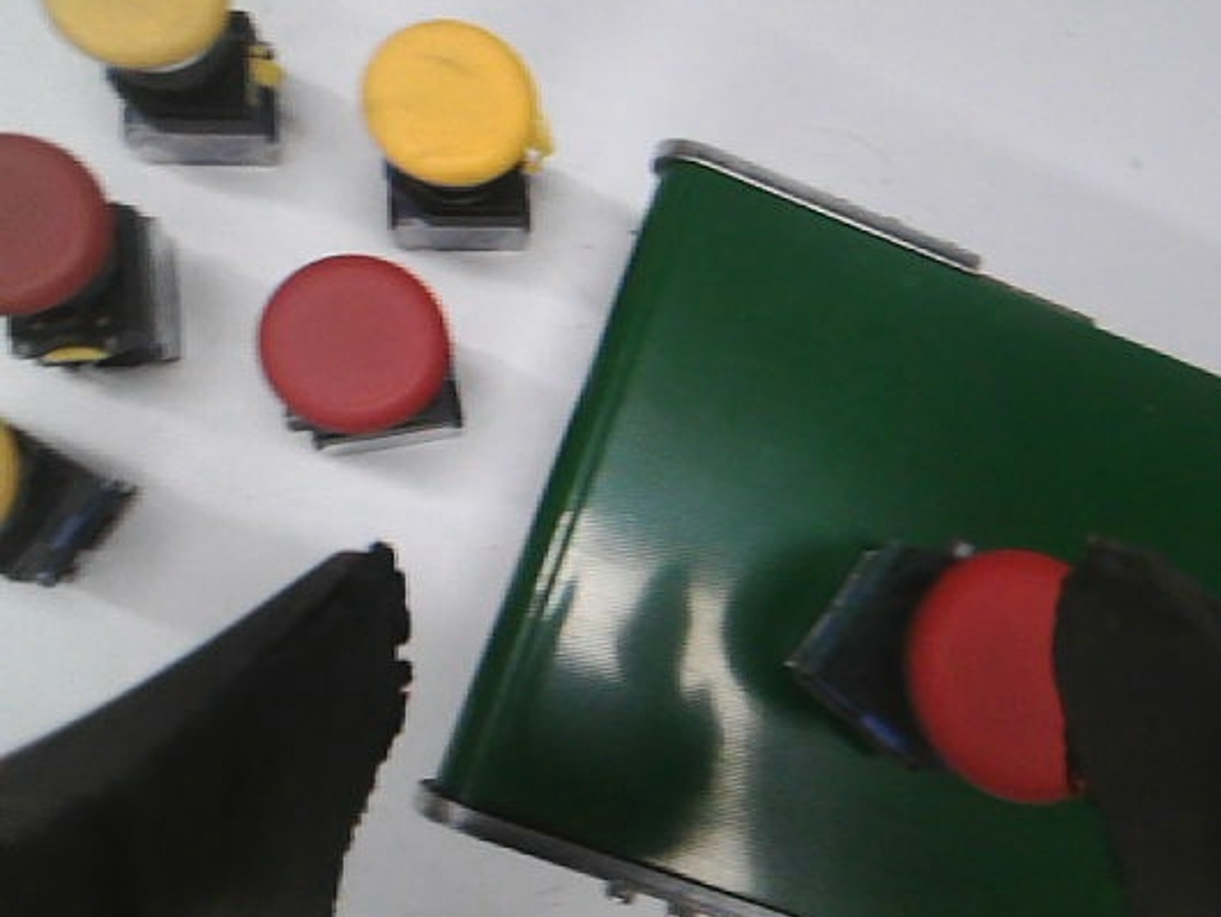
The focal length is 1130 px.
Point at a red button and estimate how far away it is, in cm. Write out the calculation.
Pixel: (355, 344)
Edges: (265, 373), (440, 315)
Span in pixels = √((440 - 265)² + (373 - 315)²) = 184 px
Physical span ≈ 3.7 cm
Depth = focal length · physical span / span in pixels = 1130 · 3.7 / 184 = 22.7 cm
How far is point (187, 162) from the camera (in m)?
0.31
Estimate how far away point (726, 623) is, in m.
0.25
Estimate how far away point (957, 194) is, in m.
0.35
